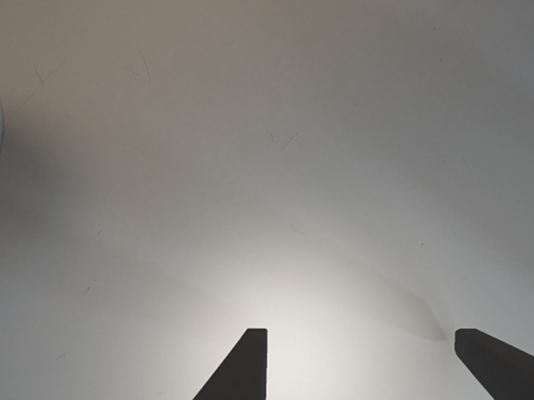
Prompt: How far should the fingers shift up or down, in the wrist frame, to be in line with point 286,248 (inches)? Round it. Spell it out.
Response: up by one inch

Prompt: Using the camera on the wrist, should the hand be nudged up or down to point right at point 463,266?
Response: up

Prompt: Tell me whether the jaws would still fall short of point 463,266 once pushed 1.2 inches along their axis. True or false?
Response: false

